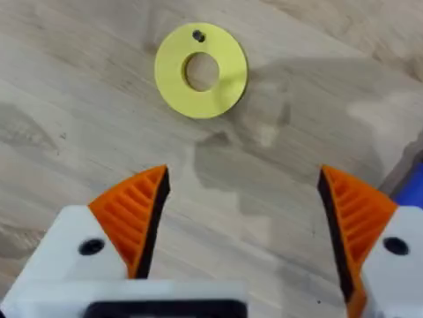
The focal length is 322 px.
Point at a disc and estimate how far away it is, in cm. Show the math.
Location: (202, 71)
Opposite edges: (201, 23), (201, 117)
Size in the image = 117 - 23 = 94 px
Physical size ≈ 8.7 cm
Distance from the camera = focal length × physical size / size in the image = 322 × 8.7 / 94 = 29.8 cm
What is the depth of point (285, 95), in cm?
32.3
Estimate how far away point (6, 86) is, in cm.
34.0
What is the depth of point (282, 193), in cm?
34.5
